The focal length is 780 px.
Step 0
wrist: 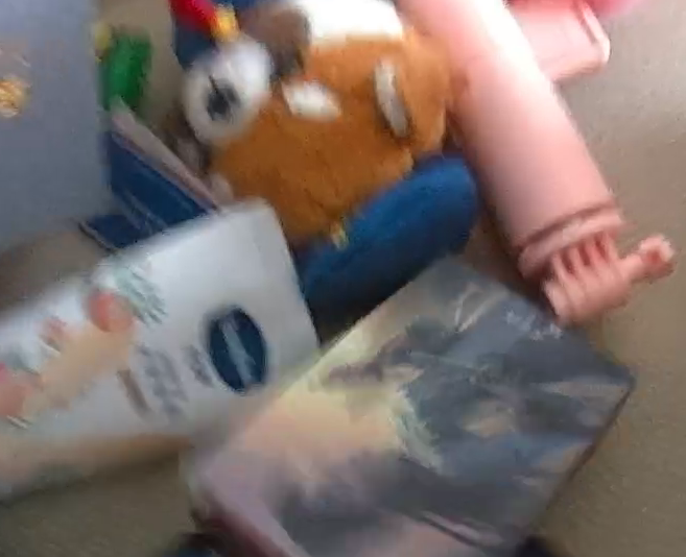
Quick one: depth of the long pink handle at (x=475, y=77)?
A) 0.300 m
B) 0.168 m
B
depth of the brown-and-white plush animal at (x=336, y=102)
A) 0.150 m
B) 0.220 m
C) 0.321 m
A
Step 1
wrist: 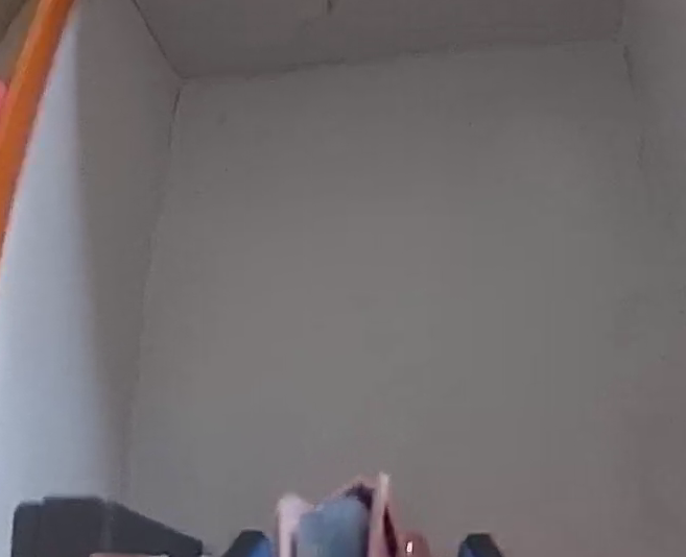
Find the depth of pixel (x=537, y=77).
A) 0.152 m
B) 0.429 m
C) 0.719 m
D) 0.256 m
D
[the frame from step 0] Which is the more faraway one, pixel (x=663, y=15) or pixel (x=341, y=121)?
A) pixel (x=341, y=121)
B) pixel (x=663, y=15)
B
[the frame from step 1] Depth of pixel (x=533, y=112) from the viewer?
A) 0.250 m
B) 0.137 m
A
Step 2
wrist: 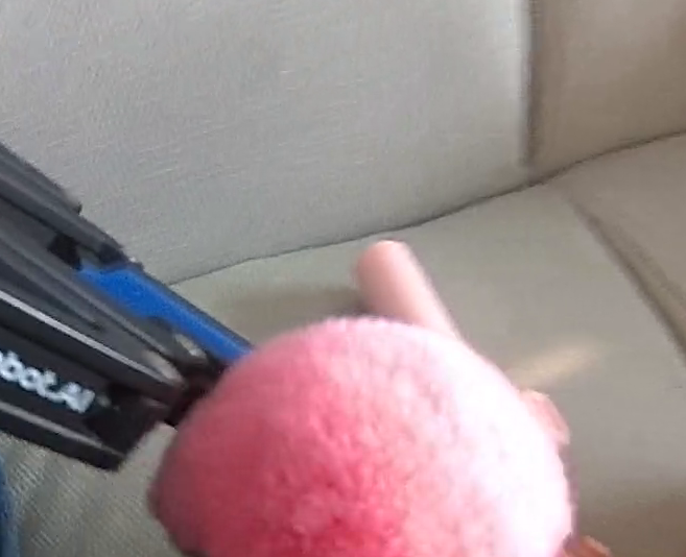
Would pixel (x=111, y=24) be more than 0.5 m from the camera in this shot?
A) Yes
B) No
B
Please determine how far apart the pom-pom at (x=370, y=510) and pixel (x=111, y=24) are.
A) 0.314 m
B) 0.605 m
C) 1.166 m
A
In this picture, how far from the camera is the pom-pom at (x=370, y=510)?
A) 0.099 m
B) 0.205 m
A
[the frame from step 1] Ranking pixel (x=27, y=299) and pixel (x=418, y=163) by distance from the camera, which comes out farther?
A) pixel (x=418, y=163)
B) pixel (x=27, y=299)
A
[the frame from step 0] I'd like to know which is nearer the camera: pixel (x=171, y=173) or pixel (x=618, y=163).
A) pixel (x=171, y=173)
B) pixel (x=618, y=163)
A
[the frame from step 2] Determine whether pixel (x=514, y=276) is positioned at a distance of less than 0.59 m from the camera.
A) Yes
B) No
A
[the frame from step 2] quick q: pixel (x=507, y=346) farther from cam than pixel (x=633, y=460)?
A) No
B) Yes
B
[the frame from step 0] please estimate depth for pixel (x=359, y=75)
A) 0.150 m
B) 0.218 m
A
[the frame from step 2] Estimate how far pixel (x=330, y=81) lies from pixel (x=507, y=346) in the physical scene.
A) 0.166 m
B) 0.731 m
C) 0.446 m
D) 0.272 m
A
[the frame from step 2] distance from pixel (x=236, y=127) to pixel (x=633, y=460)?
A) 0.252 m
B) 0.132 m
A
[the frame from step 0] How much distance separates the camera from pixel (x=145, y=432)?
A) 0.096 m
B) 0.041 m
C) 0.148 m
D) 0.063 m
C
